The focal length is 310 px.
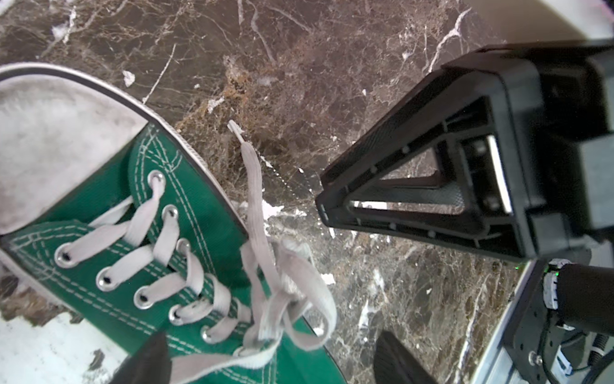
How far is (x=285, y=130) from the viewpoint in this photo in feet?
0.716

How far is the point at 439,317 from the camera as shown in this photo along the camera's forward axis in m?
0.295

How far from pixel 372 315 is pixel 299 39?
20.7 cm

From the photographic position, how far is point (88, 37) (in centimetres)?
15.2

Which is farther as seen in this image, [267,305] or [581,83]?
[267,305]

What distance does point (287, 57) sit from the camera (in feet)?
0.730

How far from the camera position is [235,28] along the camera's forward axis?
0.201 metres

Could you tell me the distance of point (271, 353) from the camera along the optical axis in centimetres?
14.0

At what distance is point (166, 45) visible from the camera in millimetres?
175

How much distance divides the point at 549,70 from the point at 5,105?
0.628 feet

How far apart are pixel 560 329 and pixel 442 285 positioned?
18.7 centimetres

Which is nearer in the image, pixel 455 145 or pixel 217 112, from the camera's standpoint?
pixel 455 145

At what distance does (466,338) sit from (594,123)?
0.882 feet

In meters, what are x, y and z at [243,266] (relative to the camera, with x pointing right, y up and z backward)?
(-0.035, -0.037, -0.163)

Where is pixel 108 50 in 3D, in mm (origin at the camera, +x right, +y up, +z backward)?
(-113, 76, -157)

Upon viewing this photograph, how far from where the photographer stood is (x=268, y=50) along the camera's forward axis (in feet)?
0.701

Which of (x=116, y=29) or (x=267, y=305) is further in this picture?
(x=116, y=29)
